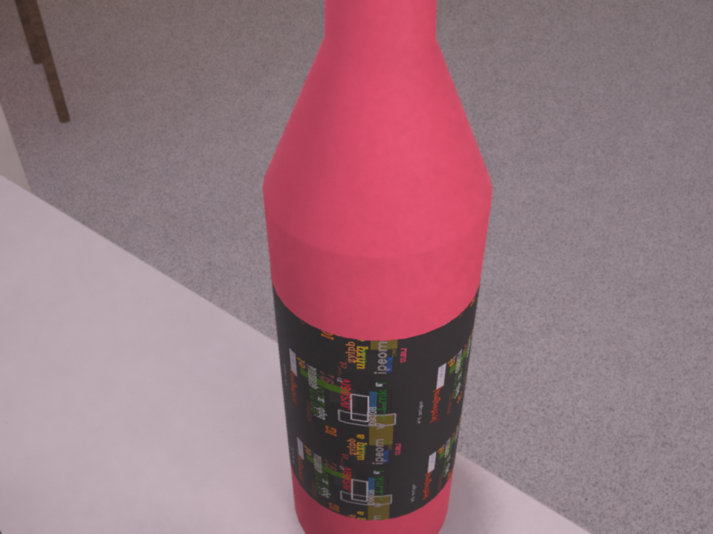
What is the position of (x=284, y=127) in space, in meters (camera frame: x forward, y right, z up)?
(2.000, -0.189, 0.366)

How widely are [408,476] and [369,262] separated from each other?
11.7cm

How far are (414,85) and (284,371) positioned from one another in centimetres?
12.8

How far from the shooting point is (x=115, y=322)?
0.47m

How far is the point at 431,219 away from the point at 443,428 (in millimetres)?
106

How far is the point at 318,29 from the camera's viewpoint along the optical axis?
2.45 m

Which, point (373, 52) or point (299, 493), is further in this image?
point (299, 493)

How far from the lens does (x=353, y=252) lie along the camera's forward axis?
0.742ft

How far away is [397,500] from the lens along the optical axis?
0.31m

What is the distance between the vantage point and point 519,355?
1.40m

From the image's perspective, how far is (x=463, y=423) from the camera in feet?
4.21

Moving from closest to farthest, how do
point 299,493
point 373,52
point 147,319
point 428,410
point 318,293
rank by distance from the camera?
point 373,52 → point 318,293 → point 428,410 → point 299,493 → point 147,319

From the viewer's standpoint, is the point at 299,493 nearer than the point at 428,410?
No

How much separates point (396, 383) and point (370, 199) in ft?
0.25

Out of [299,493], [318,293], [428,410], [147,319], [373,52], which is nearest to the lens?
[373,52]

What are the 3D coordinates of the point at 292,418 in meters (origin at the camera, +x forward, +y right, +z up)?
(0.307, -0.026, -0.061)

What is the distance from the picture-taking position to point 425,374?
267mm

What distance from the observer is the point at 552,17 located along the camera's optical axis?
2.52 metres

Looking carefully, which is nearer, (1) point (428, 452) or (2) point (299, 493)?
(1) point (428, 452)

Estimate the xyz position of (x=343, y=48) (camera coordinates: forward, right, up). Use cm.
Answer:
(21.0, -0.4, 6.0)

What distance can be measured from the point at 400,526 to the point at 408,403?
84 millimetres

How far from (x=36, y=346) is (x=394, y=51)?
1.090 ft

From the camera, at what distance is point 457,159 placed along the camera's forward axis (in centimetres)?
22.7
